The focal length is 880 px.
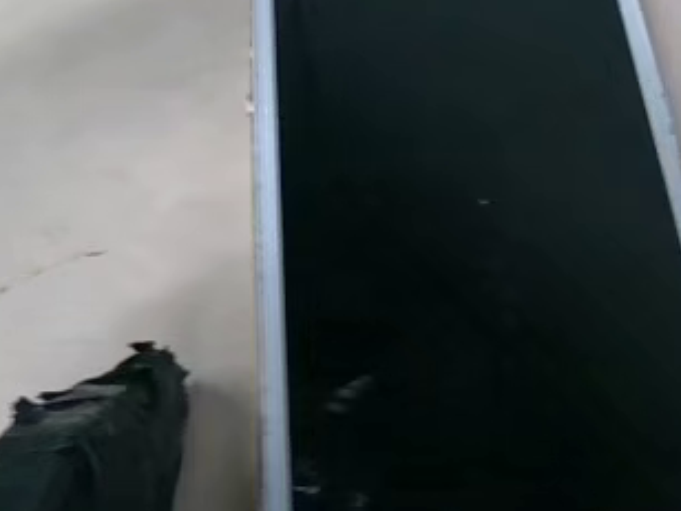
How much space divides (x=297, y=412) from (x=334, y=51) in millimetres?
53

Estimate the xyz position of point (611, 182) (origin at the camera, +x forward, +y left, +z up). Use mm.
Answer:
(107, -33, 9)

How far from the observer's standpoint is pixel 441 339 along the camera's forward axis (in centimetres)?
9.8

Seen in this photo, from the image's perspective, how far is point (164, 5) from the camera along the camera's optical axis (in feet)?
0.450

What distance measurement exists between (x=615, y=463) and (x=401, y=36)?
6.5 centimetres

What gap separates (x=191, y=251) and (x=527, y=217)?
4.3 cm

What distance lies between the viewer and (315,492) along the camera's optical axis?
9.0 cm

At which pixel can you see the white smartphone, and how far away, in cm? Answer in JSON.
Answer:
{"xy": [489, 266], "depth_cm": 10.2}

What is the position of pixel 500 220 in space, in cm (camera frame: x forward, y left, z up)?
(10.5, -1.9, 0.4)

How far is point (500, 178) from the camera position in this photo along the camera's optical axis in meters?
0.109

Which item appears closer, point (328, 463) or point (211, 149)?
point (328, 463)

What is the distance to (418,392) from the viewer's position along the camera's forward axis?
9.5 centimetres

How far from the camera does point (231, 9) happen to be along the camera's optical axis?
5.31 inches

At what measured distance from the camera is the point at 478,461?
90 mm

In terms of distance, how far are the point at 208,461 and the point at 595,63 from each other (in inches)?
2.82

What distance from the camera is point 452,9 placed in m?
0.124
